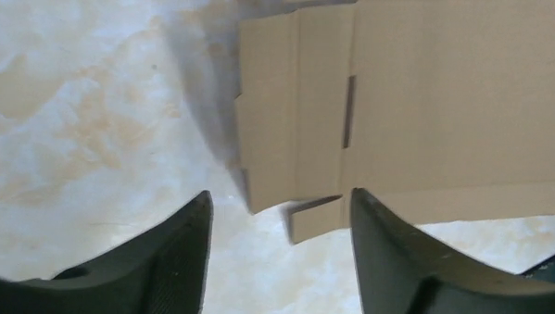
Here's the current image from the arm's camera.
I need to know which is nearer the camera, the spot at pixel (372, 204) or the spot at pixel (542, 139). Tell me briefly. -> The closer one is the spot at pixel (372, 204).
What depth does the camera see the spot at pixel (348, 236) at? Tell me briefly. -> It's 0.297 metres away.
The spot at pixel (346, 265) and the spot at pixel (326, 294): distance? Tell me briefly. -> My estimate is 0.025 metres.
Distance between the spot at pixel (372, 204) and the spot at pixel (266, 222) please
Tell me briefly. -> Somewhere around 0.146 metres.
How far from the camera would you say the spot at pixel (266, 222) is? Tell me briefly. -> Roughly 0.267 metres from the viewpoint.
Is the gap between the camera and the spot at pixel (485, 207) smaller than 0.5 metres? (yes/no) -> Yes.
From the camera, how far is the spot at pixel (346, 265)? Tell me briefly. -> It's 0.298 metres away.
